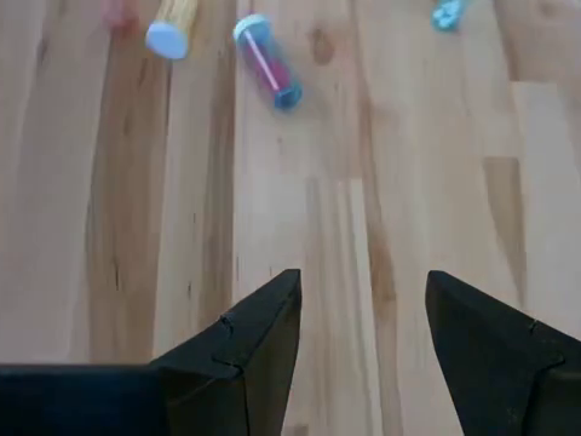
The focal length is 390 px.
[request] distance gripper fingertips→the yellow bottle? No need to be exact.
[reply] 9 inches
